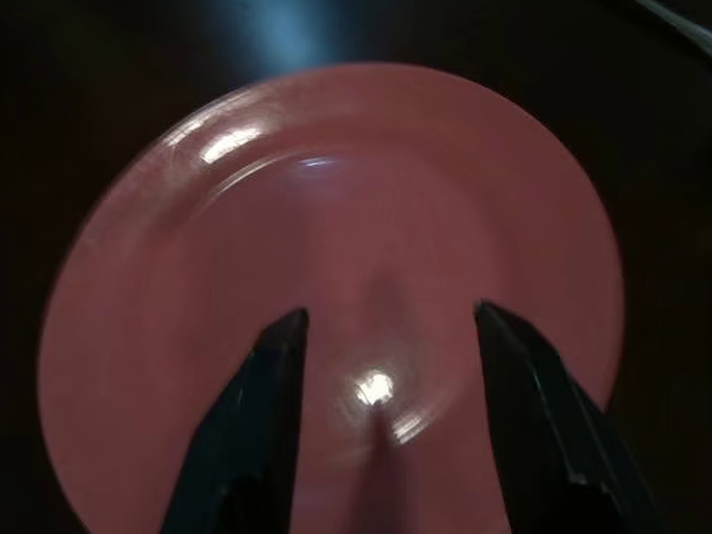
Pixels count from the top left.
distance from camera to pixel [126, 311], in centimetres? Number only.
20.8
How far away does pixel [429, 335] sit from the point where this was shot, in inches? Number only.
7.1
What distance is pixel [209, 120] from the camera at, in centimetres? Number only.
23.4
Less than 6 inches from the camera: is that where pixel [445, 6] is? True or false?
False.
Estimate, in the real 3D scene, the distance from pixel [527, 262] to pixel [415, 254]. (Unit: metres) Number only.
0.043
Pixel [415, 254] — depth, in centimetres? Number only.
19.9
